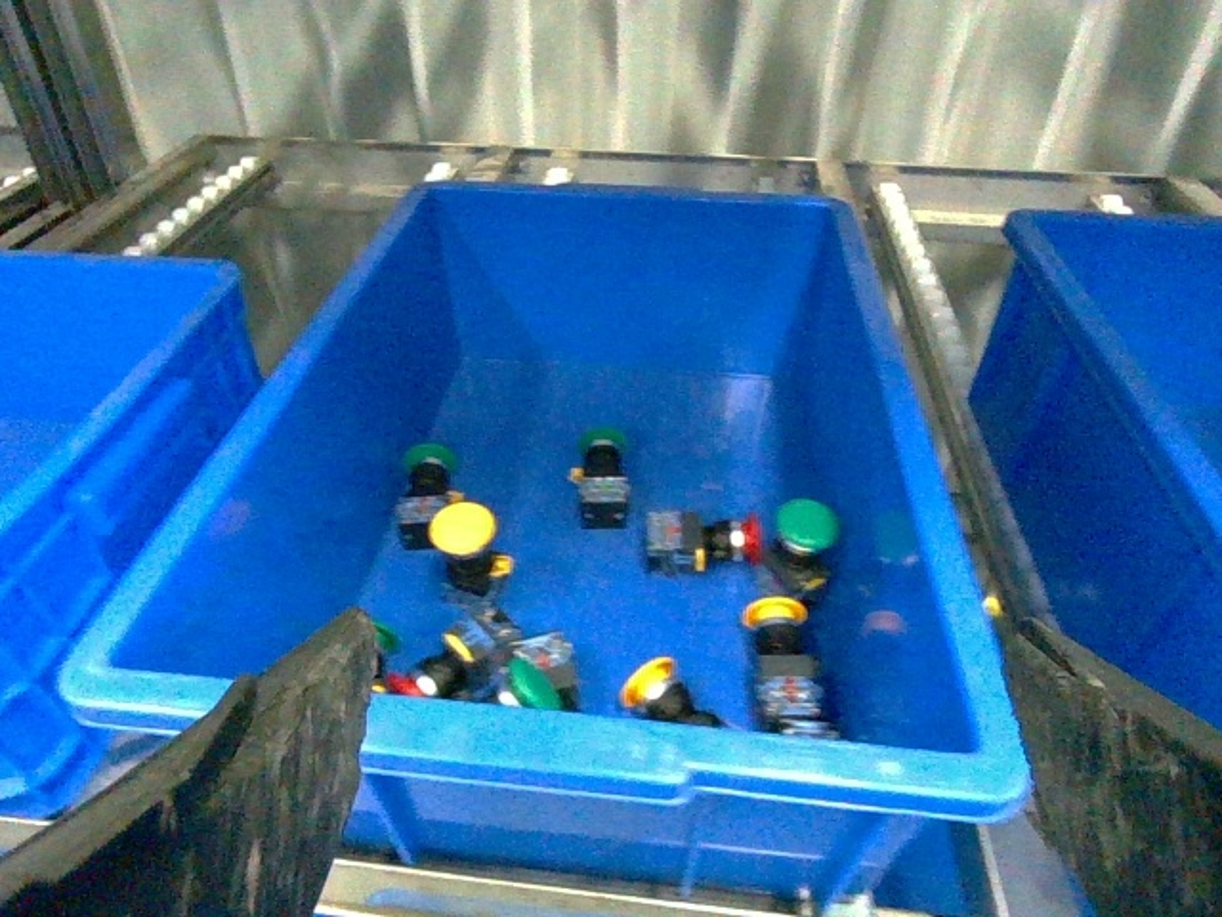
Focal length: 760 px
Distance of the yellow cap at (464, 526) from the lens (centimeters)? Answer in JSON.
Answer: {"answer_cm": 49.3}
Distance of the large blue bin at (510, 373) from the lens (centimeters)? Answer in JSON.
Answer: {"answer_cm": 72.1}
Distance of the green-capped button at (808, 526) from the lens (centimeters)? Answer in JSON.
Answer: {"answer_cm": 47.7}
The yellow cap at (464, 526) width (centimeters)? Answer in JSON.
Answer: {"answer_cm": 4.0}
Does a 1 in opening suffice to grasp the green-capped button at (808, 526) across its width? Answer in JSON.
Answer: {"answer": false}
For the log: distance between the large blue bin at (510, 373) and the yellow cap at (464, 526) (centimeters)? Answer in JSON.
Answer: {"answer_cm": 26.2}
